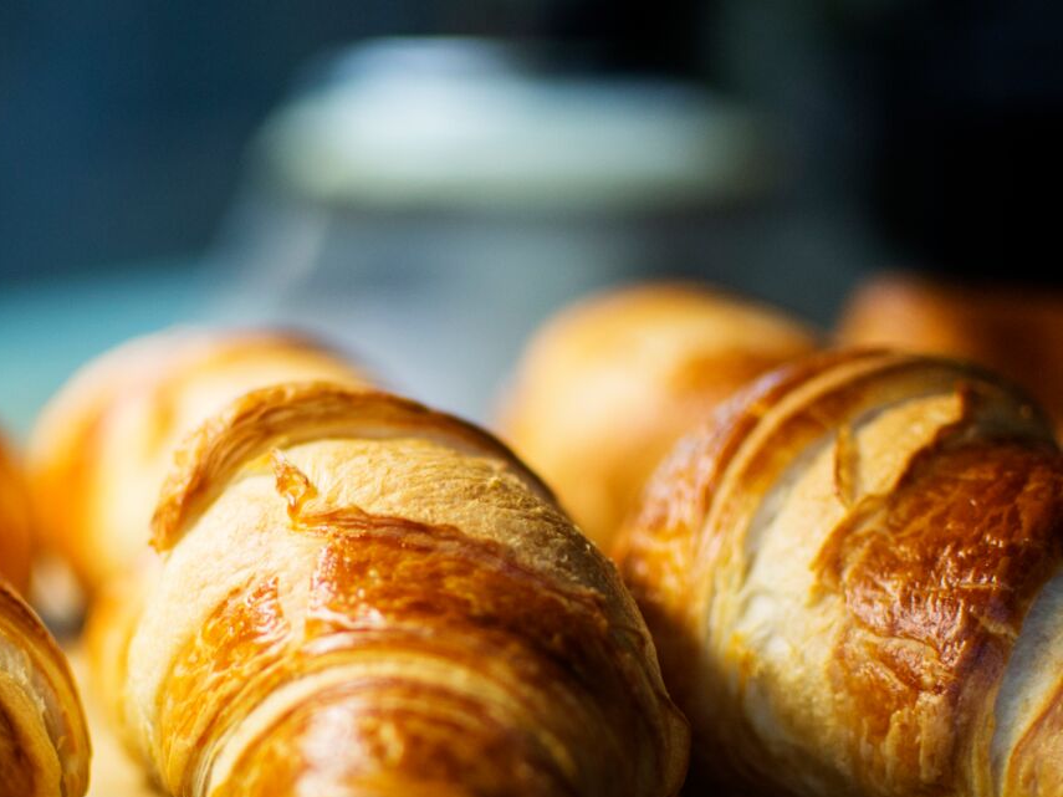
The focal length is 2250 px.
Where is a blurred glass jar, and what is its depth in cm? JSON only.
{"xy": [505, 209], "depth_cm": 47.8}
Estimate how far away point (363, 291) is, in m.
0.498
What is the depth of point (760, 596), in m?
0.236
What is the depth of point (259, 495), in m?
0.227
